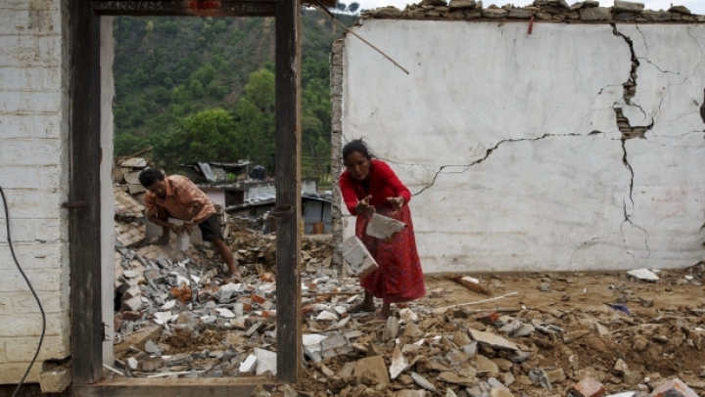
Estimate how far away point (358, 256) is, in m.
4.232
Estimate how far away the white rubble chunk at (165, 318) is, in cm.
551.2
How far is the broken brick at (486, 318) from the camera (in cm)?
441.4
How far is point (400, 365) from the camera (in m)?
3.574
